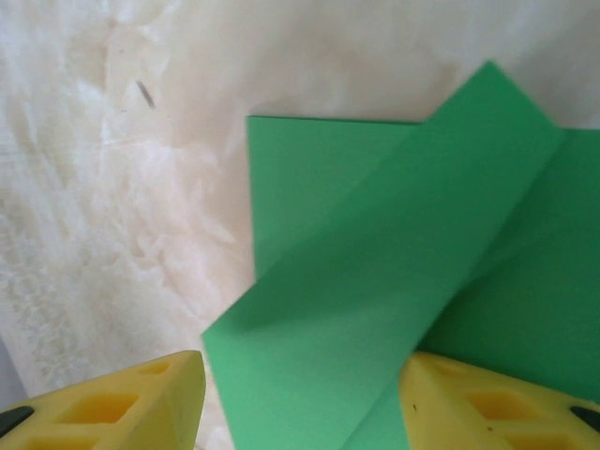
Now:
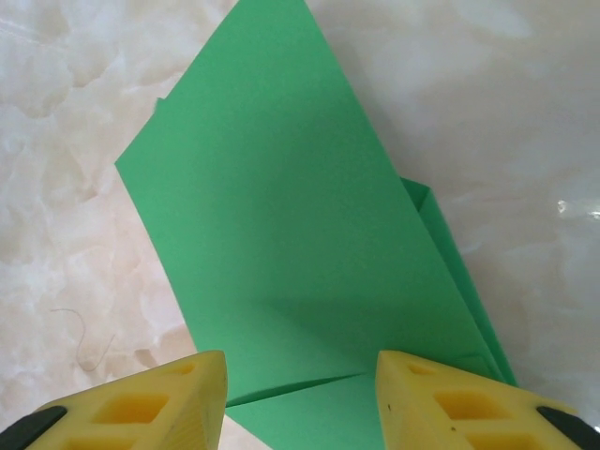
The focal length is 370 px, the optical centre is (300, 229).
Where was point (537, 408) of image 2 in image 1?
on the gripper
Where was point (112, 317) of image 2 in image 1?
hidden
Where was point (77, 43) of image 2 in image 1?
[76, 241]
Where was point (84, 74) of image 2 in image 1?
[85, 258]
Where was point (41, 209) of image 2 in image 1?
[97, 335]
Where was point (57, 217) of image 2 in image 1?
[104, 341]
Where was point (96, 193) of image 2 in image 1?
[113, 327]
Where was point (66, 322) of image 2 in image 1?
hidden
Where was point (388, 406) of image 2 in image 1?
on the gripper
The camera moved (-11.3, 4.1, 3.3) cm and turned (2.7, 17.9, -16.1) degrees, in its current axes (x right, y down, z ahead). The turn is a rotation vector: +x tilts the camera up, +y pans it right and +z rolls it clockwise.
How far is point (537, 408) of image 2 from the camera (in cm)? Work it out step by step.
In image 1: it moves with the camera, so can't triangulate
Depth by eye ~ 6.2 cm
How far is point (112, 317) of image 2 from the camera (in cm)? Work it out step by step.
In image 1: hidden, so can't triangulate
Depth by eye ~ 14.8 cm
